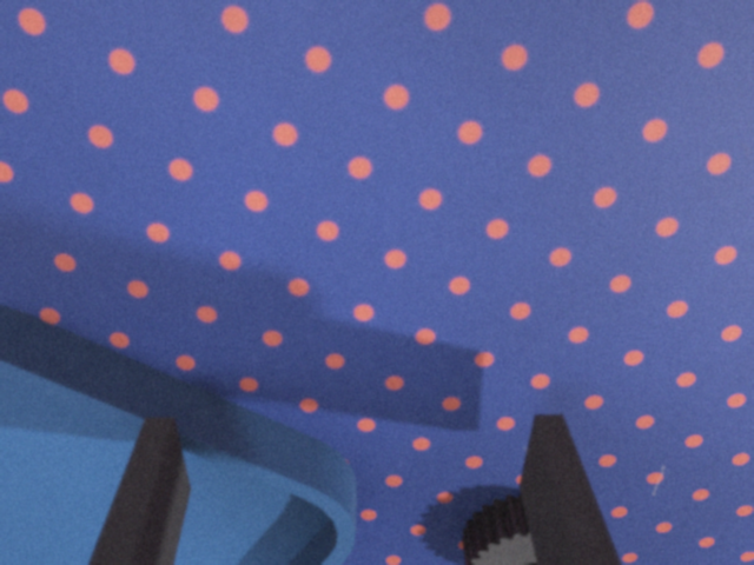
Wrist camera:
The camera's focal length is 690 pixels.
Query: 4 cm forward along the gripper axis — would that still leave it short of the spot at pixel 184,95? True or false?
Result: false
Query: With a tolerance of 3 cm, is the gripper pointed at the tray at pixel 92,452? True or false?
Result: false
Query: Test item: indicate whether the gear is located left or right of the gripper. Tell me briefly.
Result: Confirmed: right.
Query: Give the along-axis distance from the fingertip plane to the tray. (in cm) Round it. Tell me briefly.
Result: 1 cm more.
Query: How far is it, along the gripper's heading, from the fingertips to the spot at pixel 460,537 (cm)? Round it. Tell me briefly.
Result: 1 cm or so.
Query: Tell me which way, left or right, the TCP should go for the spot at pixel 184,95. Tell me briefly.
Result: Should be left.
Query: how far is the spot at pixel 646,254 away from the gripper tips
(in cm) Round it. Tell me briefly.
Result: Approximately 6 cm.
